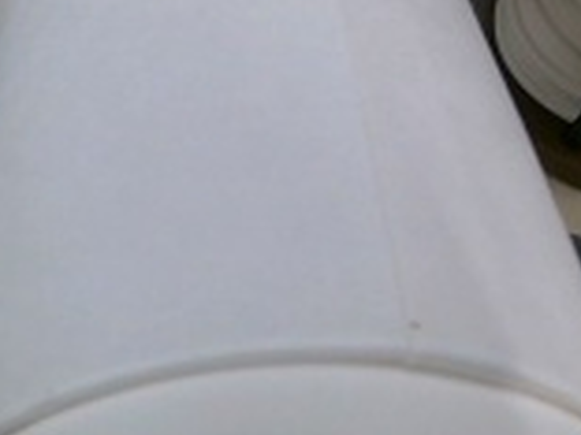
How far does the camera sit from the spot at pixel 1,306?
Approx. 6.2 cm
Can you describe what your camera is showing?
I see a blurry close-up of a smooth white surface with a thin seam and a curved raised edge, plus part of a pale rounded object against something dark in the top right corner.
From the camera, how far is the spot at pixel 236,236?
Approx. 6.0 cm
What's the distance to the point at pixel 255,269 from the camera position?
Approx. 5.8 cm
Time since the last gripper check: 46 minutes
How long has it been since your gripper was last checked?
It has been 46 minutes since the last gripper check.
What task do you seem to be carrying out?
I can't tell what the task is, because a close-up white surface fills most of my view.
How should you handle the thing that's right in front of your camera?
I should move slowly and touch it gently, since it's very close and I can't tell how sturdy it is.
